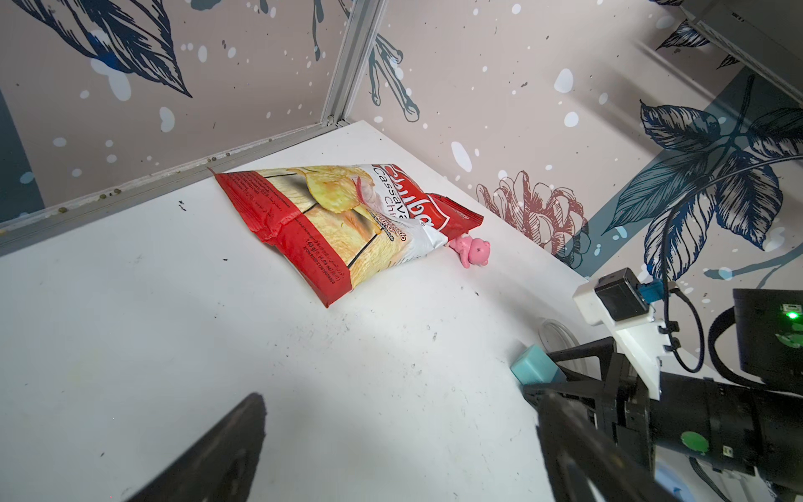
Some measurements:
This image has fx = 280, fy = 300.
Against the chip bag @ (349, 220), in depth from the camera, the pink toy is farther.
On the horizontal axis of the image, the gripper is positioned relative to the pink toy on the left.
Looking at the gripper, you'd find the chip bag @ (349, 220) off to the left in this shot.
